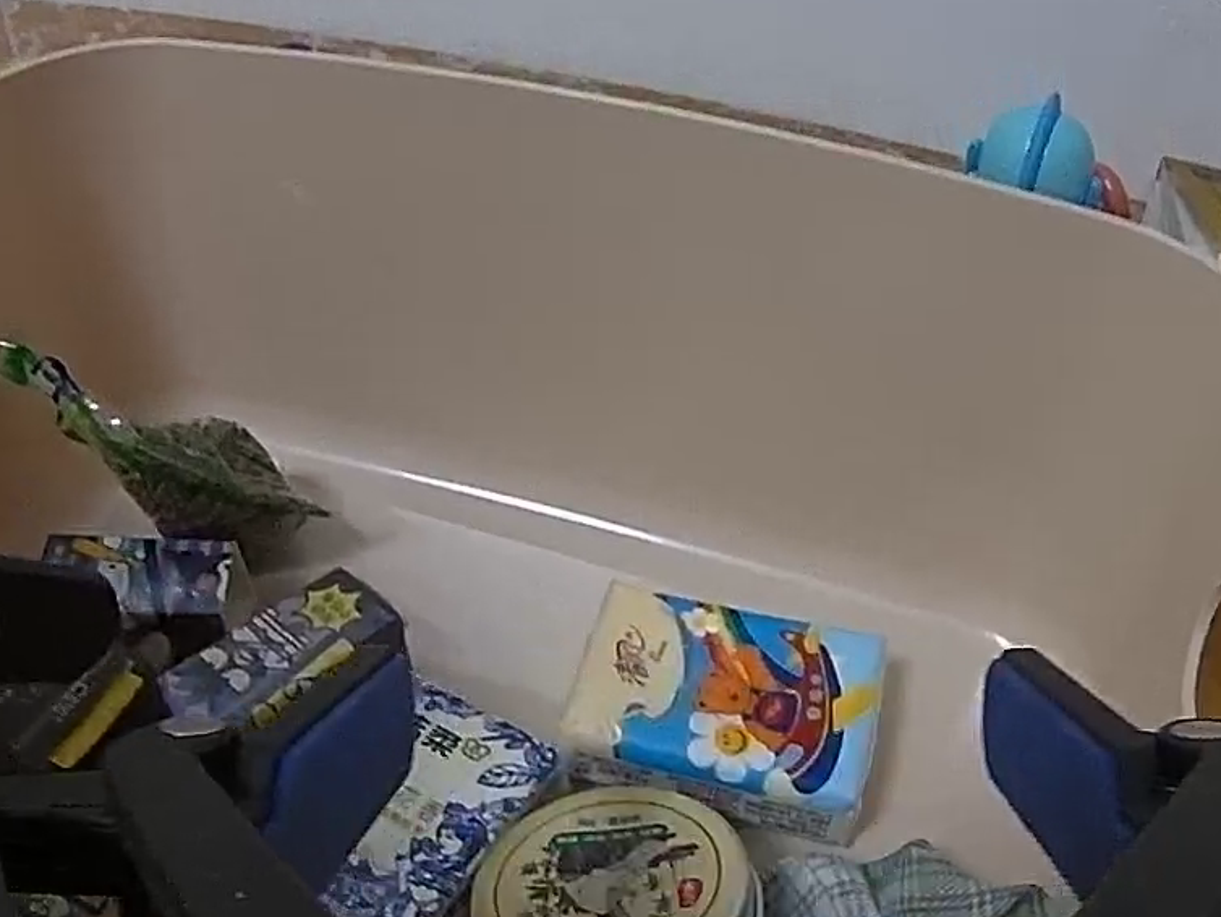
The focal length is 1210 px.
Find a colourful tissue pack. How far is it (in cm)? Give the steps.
Position in the image: (736, 703)
Edges: (579, 677), (877, 738)
Size in the image = sqrt((877 - 579)^2 + (738 - 677)^2) = 304 px
Physical size: about 6.5 cm
Depth = focal length * physical size / size in the image = 1210 * 6.5 / 304 = 25.9 cm
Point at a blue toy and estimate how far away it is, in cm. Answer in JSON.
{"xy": [1035, 153], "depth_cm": 41.3}
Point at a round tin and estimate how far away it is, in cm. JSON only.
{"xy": [614, 890], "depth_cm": 20.6}
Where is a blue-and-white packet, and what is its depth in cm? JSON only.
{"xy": [444, 849], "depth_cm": 21.4}
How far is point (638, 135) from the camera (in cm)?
25.9
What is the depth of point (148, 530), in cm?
29.8
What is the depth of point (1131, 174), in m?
0.516
